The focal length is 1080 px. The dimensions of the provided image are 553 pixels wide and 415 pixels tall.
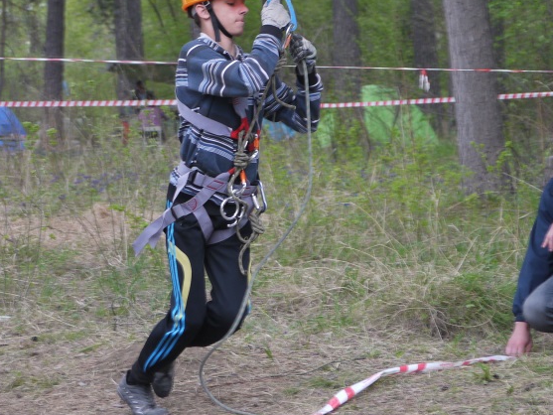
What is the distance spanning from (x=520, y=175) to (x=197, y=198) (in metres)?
5.55

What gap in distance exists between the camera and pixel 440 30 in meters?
18.5

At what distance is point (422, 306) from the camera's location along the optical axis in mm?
6337

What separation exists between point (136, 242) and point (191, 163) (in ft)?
1.39

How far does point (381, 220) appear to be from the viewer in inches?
313

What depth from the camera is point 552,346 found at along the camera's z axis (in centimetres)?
585

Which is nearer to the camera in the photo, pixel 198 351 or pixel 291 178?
pixel 198 351

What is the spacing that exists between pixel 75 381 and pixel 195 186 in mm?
1464

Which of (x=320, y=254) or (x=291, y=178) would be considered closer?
(x=320, y=254)

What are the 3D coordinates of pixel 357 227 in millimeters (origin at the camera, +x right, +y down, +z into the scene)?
(603, 151, 7983)

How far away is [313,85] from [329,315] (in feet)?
6.81

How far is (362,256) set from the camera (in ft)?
24.9

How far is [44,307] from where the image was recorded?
269 inches

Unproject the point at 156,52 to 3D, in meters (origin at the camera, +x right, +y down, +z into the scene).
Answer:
(-3.17, -4.10, 28.58)

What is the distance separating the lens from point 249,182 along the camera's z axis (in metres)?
4.70

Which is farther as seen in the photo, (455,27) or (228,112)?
(455,27)

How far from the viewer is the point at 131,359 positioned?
18.8 ft

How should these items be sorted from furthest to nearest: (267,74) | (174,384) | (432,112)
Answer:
(432,112) → (174,384) → (267,74)

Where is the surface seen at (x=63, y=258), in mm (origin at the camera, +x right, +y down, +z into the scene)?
(-1542, 369, 7857)

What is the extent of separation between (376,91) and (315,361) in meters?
5.87

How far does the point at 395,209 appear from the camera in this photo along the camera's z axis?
26.5ft

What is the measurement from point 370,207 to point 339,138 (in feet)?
7.98

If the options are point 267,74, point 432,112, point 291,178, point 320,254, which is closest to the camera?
point 267,74
